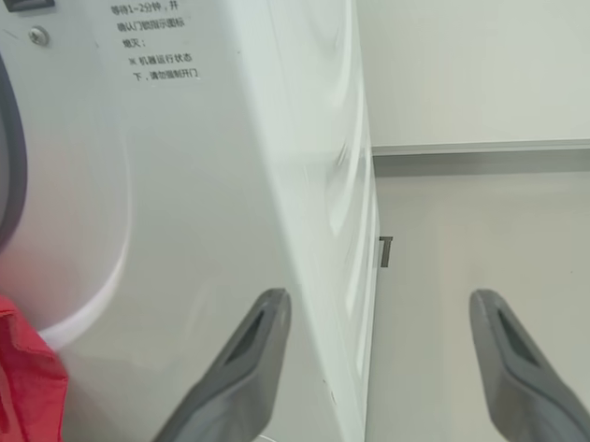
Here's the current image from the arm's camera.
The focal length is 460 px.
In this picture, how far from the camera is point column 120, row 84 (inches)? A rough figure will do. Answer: Approximately 8 in
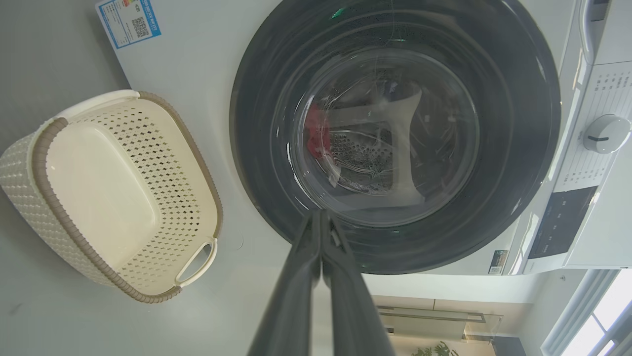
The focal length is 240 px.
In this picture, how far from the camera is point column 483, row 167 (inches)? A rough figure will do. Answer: Approximately 13 in
